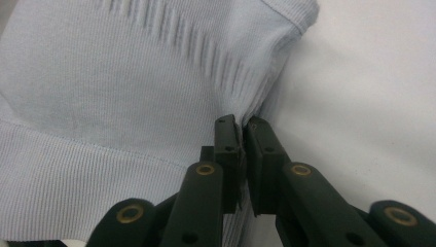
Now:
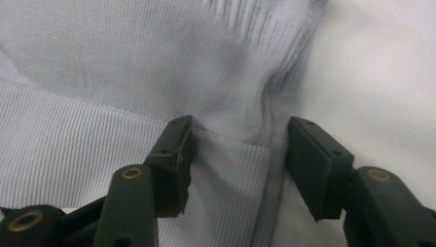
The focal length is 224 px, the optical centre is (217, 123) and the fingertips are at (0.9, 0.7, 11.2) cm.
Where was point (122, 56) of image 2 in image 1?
[110, 101]
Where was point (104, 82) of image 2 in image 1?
[92, 124]
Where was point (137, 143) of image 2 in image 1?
[123, 178]
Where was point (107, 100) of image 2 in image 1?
[94, 140]
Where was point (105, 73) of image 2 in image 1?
[93, 116]
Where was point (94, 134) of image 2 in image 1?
[82, 171]
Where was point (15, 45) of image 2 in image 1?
[13, 92]
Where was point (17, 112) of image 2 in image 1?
[13, 151]
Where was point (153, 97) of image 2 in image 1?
[139, 135]
